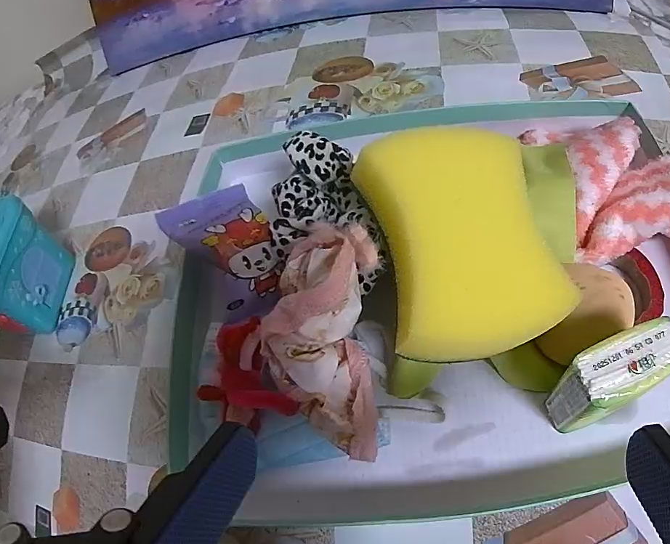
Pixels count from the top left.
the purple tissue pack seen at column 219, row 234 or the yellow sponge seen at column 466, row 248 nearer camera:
The yellow sponge
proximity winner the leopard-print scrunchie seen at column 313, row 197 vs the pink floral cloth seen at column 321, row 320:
The pink floral cloth
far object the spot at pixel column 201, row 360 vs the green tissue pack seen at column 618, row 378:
The spot at pixel column 201, row 360
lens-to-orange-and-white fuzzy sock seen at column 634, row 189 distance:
190mm
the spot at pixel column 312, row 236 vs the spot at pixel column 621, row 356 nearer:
The spot at pixel column 621, row 356
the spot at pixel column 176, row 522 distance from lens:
72mm
